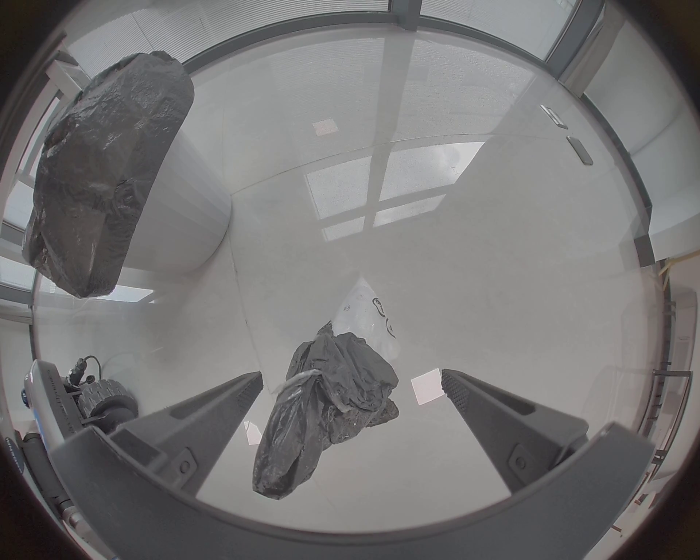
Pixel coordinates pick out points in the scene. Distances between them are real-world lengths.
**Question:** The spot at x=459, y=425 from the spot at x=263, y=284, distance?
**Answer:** The distance is about 14.0 inches.

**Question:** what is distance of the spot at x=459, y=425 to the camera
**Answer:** Roughly 8.3 inches.

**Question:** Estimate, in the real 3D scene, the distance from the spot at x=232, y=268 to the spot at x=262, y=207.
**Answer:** The distance is about 4.1 inches.

